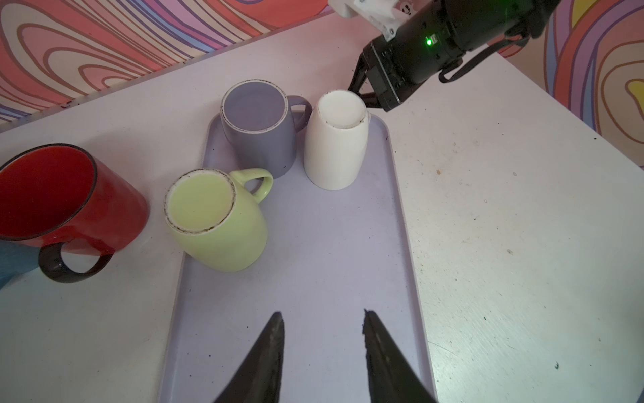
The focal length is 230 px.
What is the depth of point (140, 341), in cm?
23.3
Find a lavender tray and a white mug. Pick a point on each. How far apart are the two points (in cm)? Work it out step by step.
Lavender tray: at (313, 279), depth ≈ 26.9 cm
White mug: at (335, 153), depth ≈ 26.3 cm
Difference in the image plane ≈ 14.1 cm
Depth difference = 26.9 − 26.3 = 0.6 cm
Distance = √(difference in the image plane² + depth difference²) = √(14.1² + 0.6²) = 14.1 cm
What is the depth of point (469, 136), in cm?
37.6
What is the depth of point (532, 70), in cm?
49.0
